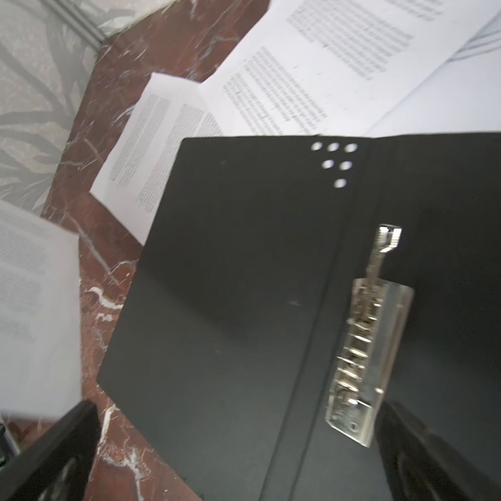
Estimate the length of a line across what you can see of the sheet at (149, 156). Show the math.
Real span ≈ 20.6 cm
Edge pixels: (110, 212), (198, 88)
Span in pixels = √((198 − 110)² + (212 − 88)²) = 152 px
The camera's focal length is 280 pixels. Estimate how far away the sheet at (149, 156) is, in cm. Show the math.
Depth = focal length × real span / span in pixels = 280 × 20.6 / 152 = 37.9 cm
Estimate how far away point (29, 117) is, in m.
0.606
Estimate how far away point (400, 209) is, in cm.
20.2
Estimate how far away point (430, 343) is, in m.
0.174
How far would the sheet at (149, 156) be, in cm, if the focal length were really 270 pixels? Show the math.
Depth = focal length × real span / span in pixels = 270 × 20.6 / 152 = 36.6 cm
